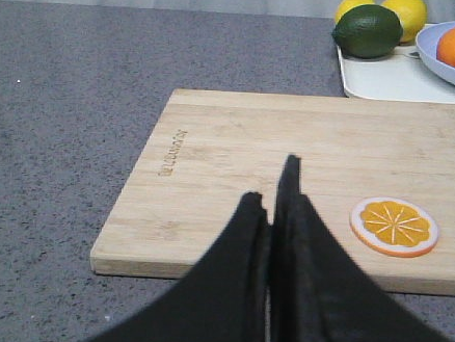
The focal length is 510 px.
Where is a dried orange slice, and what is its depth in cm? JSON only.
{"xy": [396, 228], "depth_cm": 34.2}
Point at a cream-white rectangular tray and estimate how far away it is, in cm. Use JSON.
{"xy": [400, 77], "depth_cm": 61.3}
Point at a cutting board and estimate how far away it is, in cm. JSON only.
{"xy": [453, 160], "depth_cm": 42.5}
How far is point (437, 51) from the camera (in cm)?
59.5
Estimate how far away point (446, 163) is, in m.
0.422
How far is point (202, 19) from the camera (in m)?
0.785
